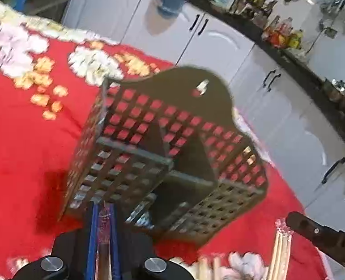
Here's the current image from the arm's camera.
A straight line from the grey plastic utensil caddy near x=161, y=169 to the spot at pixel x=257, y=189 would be 4 inches long.
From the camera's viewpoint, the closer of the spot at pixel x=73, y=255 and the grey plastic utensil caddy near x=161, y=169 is the spot at pixel x=73, y=255.
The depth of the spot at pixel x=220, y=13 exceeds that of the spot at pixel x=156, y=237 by 55 inches.
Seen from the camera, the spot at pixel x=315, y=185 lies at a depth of 38 inches.
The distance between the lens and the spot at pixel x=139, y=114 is 10 inches.
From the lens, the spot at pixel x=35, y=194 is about 9 inches away.
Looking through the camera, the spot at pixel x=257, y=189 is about 10 inches away.
